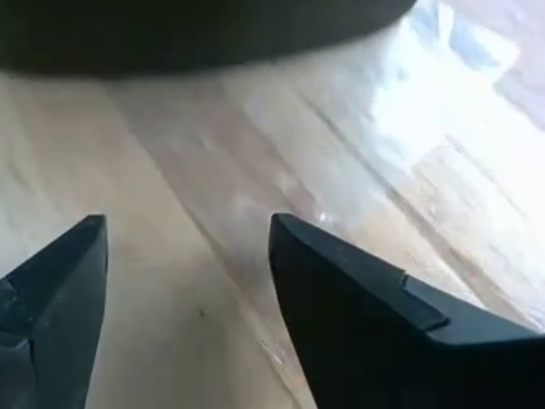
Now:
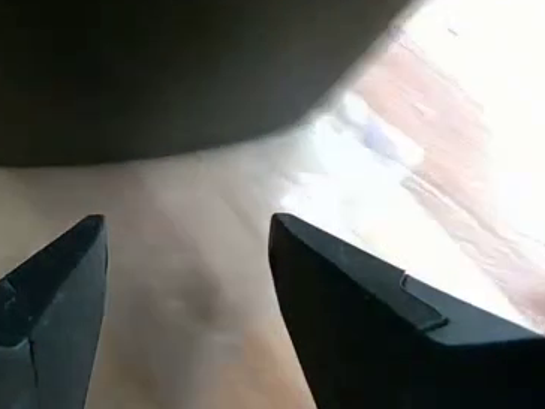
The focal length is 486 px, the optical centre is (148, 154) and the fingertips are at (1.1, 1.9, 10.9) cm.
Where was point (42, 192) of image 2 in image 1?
[133, 110]
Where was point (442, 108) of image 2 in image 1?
[538, 8]
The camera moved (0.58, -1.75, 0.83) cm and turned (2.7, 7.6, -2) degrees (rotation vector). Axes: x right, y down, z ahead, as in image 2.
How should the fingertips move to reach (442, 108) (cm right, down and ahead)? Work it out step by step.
Same point in image 1: (538, 8)
Lens distortion: small
Corrected for the turn = (538, 8) rotated by (-2.7, -7.6, 2) degrees = (442, 56)
Shift in y = 56 − 108 = -52 px
Pixels from centre = 56 − 154 = -98 px
Depth = (focal length × move down − pixels from centre × move ahead) ÷ shift = (486 × (-1.75) − (-98) × 0.83) ÷ (-52) = (-850.5 − (-81.34)) ÷ (-52) = -769.16 ÷ (-52) = 14.8 cm
Right of the camera = (x − centre x) × depth ÷ focal length = (442 − 148) × 14.8 ÷ 486 = 9.0 cm
Down from the camera = (y − centre y) × depth ÷ focal length = (108 − 154) × 14.8 ÷ 486 = -1.4 cm
Offset = (right, down, depth) − fingertips = (9.0, -1.4, 14.8) − (1.1, 1.9, 10.9) = (7.9, -3.3, 3.9) cm
Between the fingers? no
